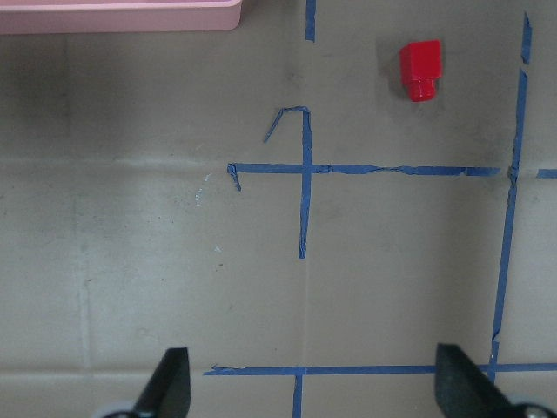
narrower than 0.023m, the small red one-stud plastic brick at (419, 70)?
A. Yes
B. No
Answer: B
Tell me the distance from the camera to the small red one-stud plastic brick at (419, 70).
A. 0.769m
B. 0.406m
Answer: B
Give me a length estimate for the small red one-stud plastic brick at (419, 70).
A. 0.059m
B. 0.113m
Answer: A
